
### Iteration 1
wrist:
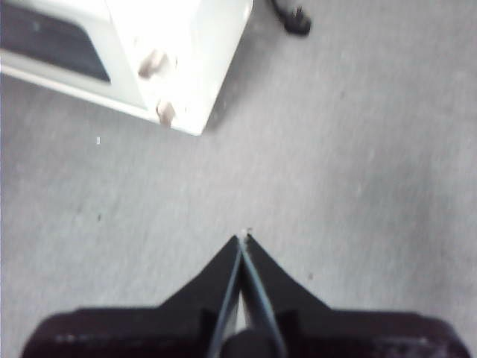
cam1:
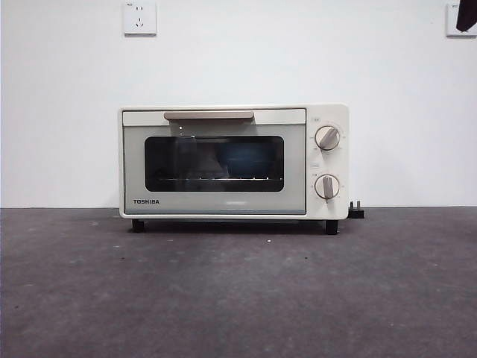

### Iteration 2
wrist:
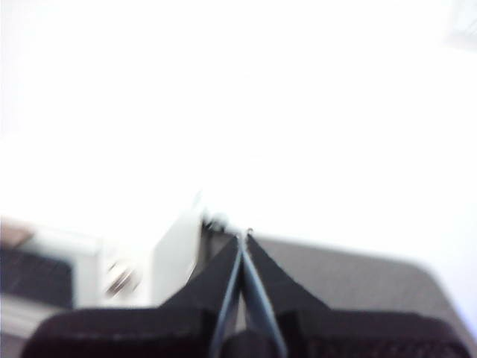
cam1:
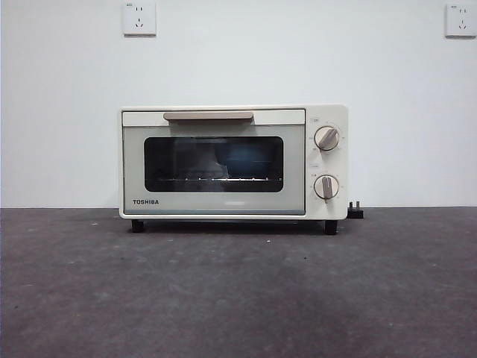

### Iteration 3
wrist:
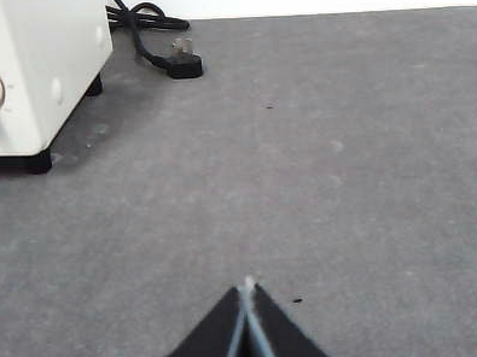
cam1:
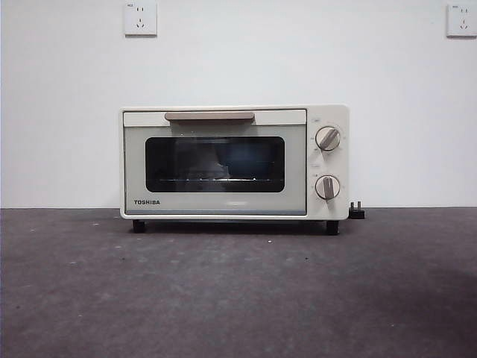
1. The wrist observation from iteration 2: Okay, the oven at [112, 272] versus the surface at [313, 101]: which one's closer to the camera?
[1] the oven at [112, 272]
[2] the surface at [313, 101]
1
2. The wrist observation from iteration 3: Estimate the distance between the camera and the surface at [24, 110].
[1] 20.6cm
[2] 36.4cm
2
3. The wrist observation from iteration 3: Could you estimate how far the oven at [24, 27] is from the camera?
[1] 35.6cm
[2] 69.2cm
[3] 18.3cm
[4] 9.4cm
1
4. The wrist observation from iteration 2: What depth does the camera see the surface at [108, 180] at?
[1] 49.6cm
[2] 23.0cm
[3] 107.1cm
1
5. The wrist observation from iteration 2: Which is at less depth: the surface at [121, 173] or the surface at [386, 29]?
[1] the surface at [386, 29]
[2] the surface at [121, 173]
2
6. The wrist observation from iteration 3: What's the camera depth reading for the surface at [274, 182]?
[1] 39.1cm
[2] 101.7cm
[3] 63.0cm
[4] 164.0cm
1
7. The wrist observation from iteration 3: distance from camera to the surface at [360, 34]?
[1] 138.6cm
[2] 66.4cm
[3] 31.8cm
2
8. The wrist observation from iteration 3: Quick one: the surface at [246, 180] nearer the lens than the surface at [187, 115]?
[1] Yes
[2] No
1
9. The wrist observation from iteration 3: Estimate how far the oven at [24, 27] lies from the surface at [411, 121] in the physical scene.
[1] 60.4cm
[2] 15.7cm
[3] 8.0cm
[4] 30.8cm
4
